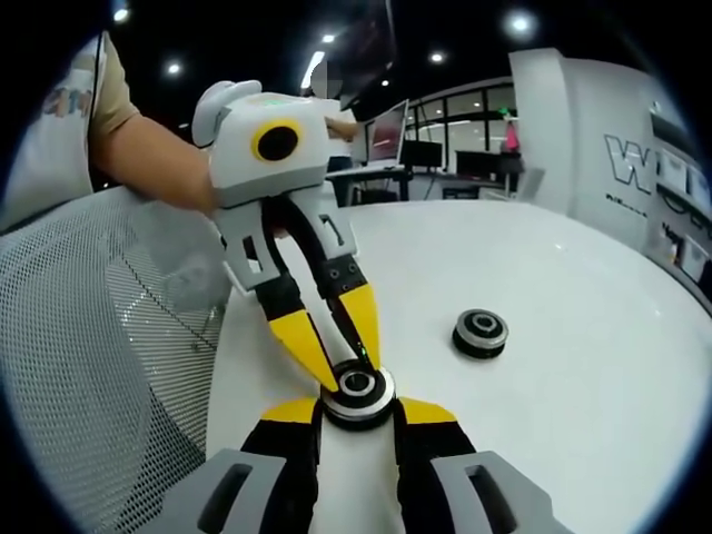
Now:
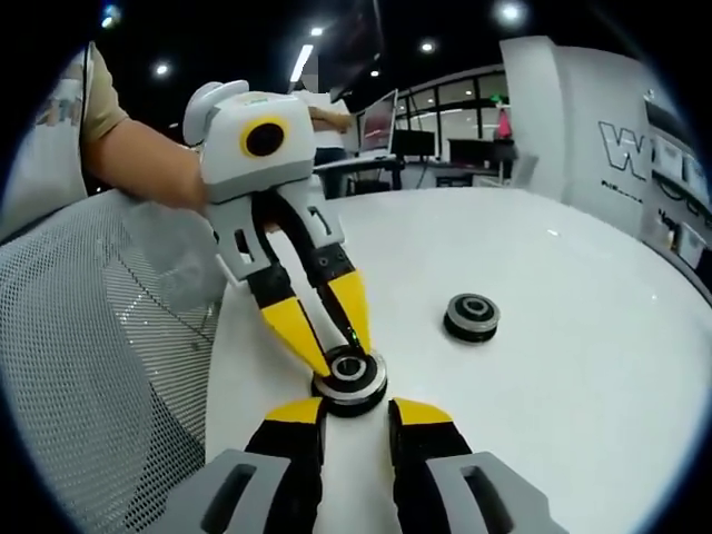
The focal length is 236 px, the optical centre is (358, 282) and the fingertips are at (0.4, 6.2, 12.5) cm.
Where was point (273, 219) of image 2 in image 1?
[282, 225]
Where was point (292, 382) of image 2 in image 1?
[297, 393]
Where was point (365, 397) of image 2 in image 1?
[372, 413]
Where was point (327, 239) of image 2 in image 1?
[339, 250]
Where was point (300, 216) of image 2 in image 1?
[312, 224]
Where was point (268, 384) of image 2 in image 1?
[273, 394]
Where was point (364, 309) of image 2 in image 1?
[375, 324]
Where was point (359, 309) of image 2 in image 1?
[370, 324]
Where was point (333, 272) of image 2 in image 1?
[344, 285]
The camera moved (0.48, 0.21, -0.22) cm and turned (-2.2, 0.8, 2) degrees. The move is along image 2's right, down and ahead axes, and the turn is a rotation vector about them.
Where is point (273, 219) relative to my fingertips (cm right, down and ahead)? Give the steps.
Match in image 1: (282, 225)
Lens distortion: small
Corrected for the turn = (282, 225) rotated by (2.2, -0.8, -2) degrees = (275, 218)
Shift in x = 275 - 273 = 2 px, too small to triangulate
Depth ≈ 15.4 cm
Right of the camera ≈ -6.0 cm
Down from the camera ≈ -4.4 cm
Offset = (right, down, depth) - fingertips = (-6.0, -4.4, 15.4) - (0.4, 6.2, 12.5) = (-6.4, -10.6, 2.9) cm
Is that point where the fingertips would close? no
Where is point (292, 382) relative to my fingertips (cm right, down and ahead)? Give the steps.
Match in image 1: (297, 393)
Lens distortion: small
Corrected for the turn = (297, 393) rotated by (2.2, -0.8, -2) degrees = (298, 385)
Shift in x = 298 - 292 = 6 px, too small to triangulate
Depth ≈ 13.7 cm
Right of the camera ≈ -4.3 cm
Down from the camera ≈ 6.4 cm
Offset = (right, down, depth) - fingertips = (-4.3, 6.4, 13.7) - (0.4, 6.2, 12.5) = (-4.7, 0.2, 1.2) cm
Is that point where the fingertips would close? maybe
